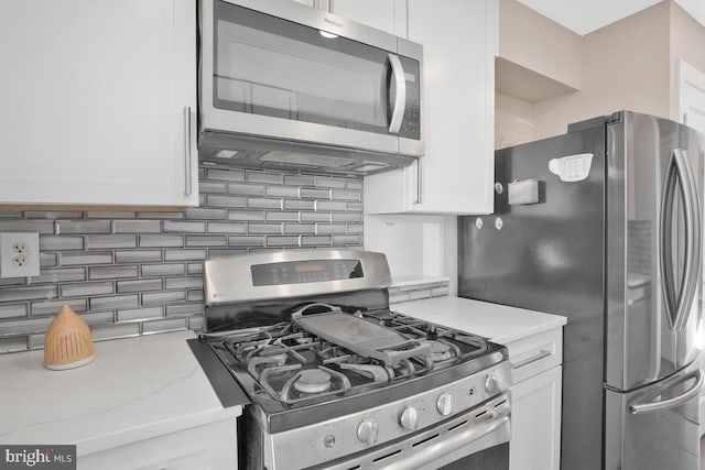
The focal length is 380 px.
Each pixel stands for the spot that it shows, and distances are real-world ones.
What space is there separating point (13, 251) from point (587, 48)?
3.24m

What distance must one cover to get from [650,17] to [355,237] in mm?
2270

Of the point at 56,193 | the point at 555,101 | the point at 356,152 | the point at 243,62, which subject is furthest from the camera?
the point at 555,101

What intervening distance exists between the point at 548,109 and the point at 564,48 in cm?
43

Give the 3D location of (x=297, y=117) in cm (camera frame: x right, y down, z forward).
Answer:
(-17, -37, 119)

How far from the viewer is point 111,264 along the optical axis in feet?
4.10

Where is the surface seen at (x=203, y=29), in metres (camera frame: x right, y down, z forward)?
(-0.42, -0.58, 1.05)

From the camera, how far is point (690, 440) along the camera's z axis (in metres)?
1.70

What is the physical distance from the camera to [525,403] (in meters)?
1.46

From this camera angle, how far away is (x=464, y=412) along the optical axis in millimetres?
1049

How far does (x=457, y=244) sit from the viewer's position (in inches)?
83.4

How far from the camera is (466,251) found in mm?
2055

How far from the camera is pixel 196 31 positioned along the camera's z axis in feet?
3.58

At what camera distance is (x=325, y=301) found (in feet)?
5.08

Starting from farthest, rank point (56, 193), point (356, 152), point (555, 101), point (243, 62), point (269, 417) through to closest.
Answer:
point (555, 101), point (356, 152), point (243, 62), point (56, 193), point (269, 417)

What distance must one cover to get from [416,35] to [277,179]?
2.67ft

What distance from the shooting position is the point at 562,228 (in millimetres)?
1612

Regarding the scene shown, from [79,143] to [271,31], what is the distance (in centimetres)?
62

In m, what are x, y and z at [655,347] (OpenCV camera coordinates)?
(1.20, 0.45, 1.49)

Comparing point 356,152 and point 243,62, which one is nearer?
point 243,62

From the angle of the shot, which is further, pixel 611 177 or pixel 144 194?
pixel 611 177

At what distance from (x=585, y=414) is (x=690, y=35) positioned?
2.48 m

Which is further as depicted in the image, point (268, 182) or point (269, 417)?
point (268, 182)
